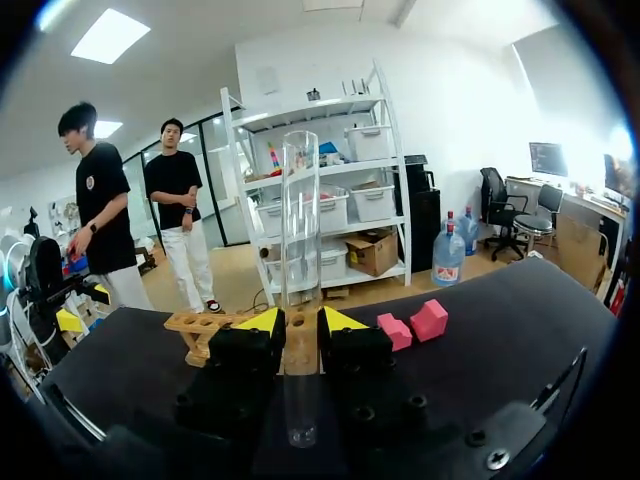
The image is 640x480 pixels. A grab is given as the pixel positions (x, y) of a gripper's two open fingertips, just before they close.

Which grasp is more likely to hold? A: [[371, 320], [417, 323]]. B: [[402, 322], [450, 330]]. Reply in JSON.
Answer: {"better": "B", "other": "finger_hits_object"}

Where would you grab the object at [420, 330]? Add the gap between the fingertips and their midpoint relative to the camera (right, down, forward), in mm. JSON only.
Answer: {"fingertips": [[403, 323], [449, 326]], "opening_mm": 72, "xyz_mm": [173, 134, 247]}

